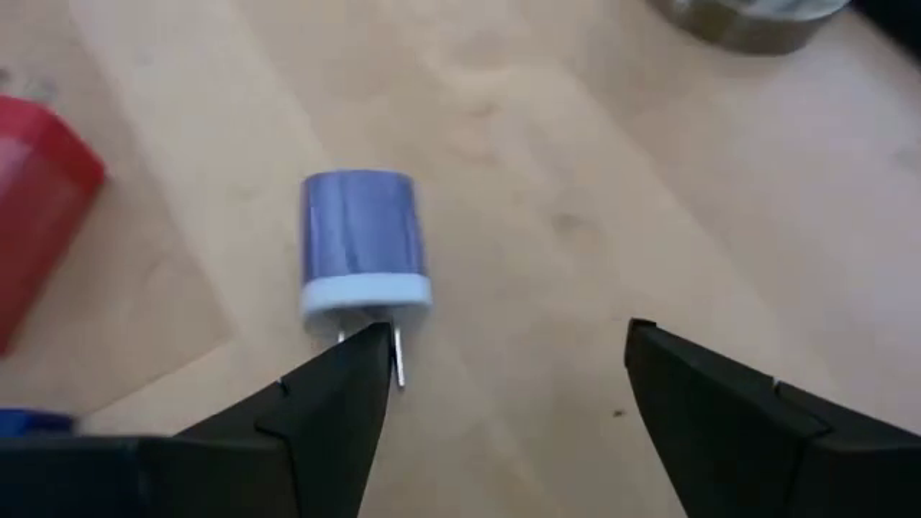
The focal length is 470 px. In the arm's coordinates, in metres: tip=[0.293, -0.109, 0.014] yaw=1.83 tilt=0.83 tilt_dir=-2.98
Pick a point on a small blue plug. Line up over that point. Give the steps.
Small blue plug: pixel (364, 241)
Spot straight below the gripper: (493, 361)
Offset right in the image: about -0.034 m
Offset up in the image: about 0.018 m
Image right, in the arm's axes = (cos(yaw), sin(yaw)) = (cos(1.83), sin(1.83)) = (-0.256, 0.967)
Image up, in the arm's axes = (-sin(yaw), cos(yaw)) = (-0.967, -0.256)
Move = offset right * image right + offset up * image up = -0.034 * (-0.256, 0.967) + 0.018 * (-0.967, -0.256) = (-0.009, -0.037) m
Goal = tip + move = (0.293, -0.109) + (-0.009, -0.037) = (0.284, -0.146) m
Distance to move = sqrt((-0.009)^2 + (-0.037)^2) = 0.038 m
Already lined up (within 0.02 m)? 0.038 >= 0.02, so no
